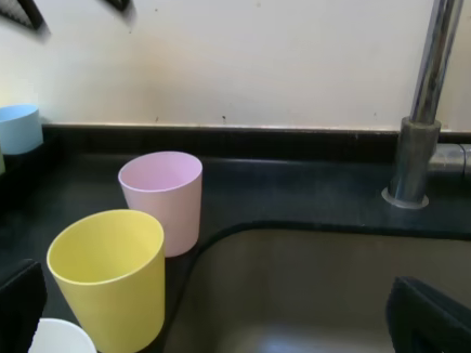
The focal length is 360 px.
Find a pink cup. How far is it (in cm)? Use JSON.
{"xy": [160, 177], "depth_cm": 37.2}
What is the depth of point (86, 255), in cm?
26.4
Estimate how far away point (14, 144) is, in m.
0.495
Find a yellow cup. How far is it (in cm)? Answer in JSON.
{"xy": [105, 255], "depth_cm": 27.6}
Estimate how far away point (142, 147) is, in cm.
55.2
